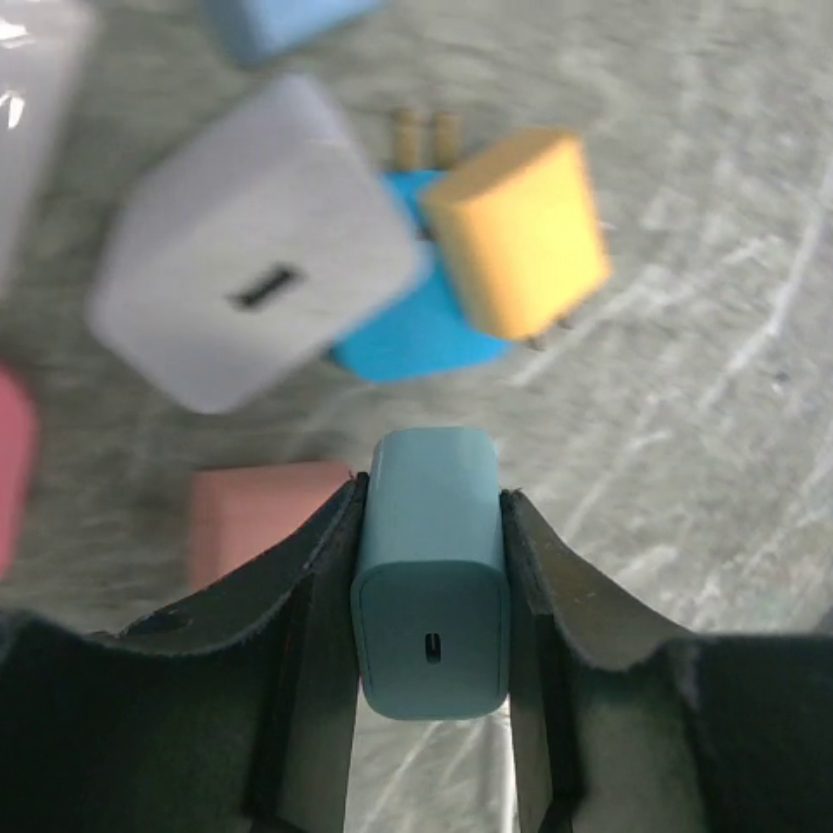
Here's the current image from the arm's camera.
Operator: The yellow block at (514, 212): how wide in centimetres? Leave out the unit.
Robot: 4.3
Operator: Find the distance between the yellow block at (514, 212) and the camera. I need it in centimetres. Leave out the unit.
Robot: 16.9
